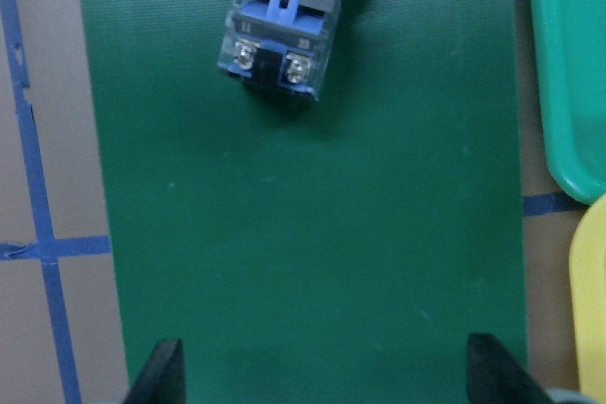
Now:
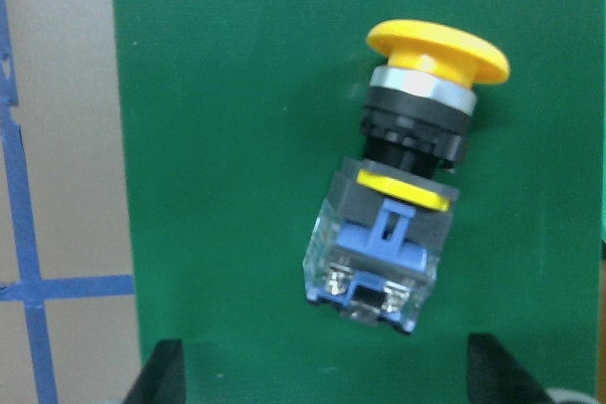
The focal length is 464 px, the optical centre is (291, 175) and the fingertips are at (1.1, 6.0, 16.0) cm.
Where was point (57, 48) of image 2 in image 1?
[59, 35]
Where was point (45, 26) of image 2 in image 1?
[49, 17]
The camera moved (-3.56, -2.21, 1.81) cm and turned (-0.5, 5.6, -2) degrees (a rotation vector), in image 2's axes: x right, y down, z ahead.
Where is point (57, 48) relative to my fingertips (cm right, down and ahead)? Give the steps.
Match in image 1: (59, 35)
Lens distortion: small
Without the rotation = (59, 35) rotated by (0.5, -5.6, 2) degrees = (4, 13)
Shift in x = 4 - 57 = -53 px
Pixels from centre = 4 - 291 = -287 px
Depth = (focal length · move right - pixels from centre · move ahead) / shift = (464 · (-3.56) - (-287) · 1.81) / (-53) = (-1651.84 - (-519.47)) / (-53) = -1132.37 / (-53) = 21.4 cm
Right of the camera = (x - centre x) · depth / focal length = (57 - 291) · 21.4 / 464 = -10.8 cm
Down from the camera = (y - centre y) · depth / focal length = (48 - 175) · 21.4 / 464 = -5.9 cm
Offset = (right, down, depth) - fingertips = (-10.8, -5.9, 21.4) - (1.1, 6.0, 16.0) = (-11.9, -11.9, 5.4) cm
Between the fingers? no
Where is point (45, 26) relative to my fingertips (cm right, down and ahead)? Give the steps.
Match in image 1: (49, 17)
Lens distortion: small
Without the rotation = (49, 17) rotated by (0.5, -5.6, 2) degrees = (-7, -7)
Shift in x = -7 - 45 = -52 px
Pixels from centre = -7 - 291 = -298 px
Depth = (focal length · move right - pixels from centre · move ahead) / shift = (464 · (-3.56) - (-298) · 1.81) / (-52) = (-1651.84 - (-539.38)) / (-52) = -1112.46 / (-52) = 21.4 cm
Right of the camera = (x - centre x) · depth / focal length = (45 - 291) · 21.4 / 464 = -11.3 cm
Down from the camera = (y - centre y) · depth / focal length = (26 - 175) · 21.4 / 464 = -6.9 cm
Offset = (right, down, depth) - fingertips = (-11.3, -6.9, 21.4) - (1.1, 6.0, 16.0) = (-12.4, -12.9, 5.4) cm
Between the fingers? no
